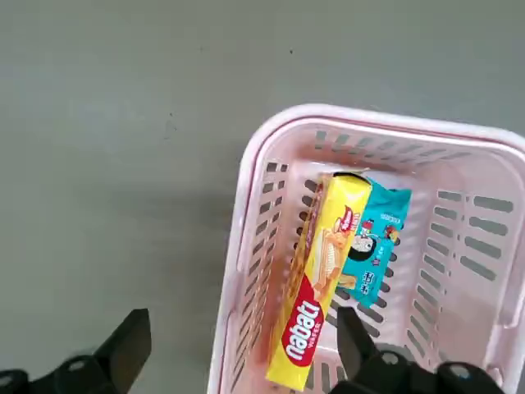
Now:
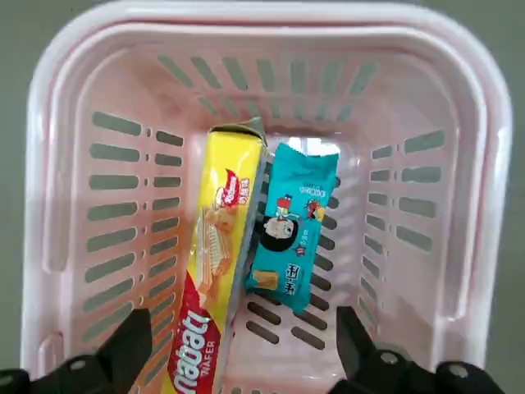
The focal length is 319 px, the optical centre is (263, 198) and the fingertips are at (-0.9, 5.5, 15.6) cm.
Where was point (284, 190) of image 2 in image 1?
[368, 215]
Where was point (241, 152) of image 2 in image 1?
[356, 194]
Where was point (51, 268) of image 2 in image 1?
[241, 270]
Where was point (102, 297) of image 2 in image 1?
[250, 286]
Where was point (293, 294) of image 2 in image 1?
[366, 293]
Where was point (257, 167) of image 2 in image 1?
[365, 205]
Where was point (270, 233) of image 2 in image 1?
[354, 247]
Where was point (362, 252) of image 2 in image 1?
[420, 266]
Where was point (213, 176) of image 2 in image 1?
[334, 208]
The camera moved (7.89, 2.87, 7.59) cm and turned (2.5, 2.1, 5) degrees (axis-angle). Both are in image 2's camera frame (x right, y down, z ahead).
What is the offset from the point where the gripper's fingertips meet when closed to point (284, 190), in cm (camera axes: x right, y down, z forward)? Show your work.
Match in image 1: (368, 215)
Lens distortion: small
Corrected for the turn = (368, 215) rotated by (-2.5, -2.1, -5) degrees = (357, 220)
Parallax in x = 357 − 284 = 73 px
Pixels from centre = 357 − 263 = 94 px
Depth = (focal length × move right − pixels from centre × move ahead) ÷ parallax = (319 × 7.89 − 94 × 7.59) ÷ 73 = (2516.91 − 713.46) ÷ 73 = 1803.45 ÷ 73 = 24.7 cm
Right of the camera = (x − centre x) × depth ÷ focal length = (284 − 263) × 24.7 ÷ 319 = 1.6 cm
Down from the camera = (y − centre y) × depth ÷ focal length = (190 − 198) × 24.7 ÷ 319 = -0.6 cm
Offset = (right, down, depth) − fingertips = (1.6, -0.6, 24.7) − (-0.9, 5.5, 15.6) = (2.5, -6.1, 9.1) cm
Between the fingers? no
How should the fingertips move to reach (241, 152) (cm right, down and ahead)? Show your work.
Match in image 1: (356, 194)
Lens distortion: small
Corrected for the turn = (356, 194) rotated by (-2.5, -2.1, -5) degrees = (343, 200)
Parallax in x = 343 − 241 = 102 px
Pixels from centre = 343 − 263 = 80 px
Depth = (focal length × move right − pixels from centre × move ahead) ÷ parallax = (319 × 7.89 − 80 × 7.59) ÷ 102 = (2516.91 − 607.2) ÷ 102 = 1909.71 ÷ 102 = 18.7 cm
Right of the camera = (x − centre x) × depth ÷ focal length = (241 − 263) × 18.7 ÷ 319 = -1.3 cm
Down from the camera = (y − centre y) × depth ÷ focal length = (152 − 198) × 18.7 ÷ 319 = -2.7 cm
Offset = (right, down, depth) − fingertips = (-1.3, -2.7, 18.7) − (-0.9, 5.5, 15.6) = (-0.4, -8.2, 3.1) cm
Between the fingers? no
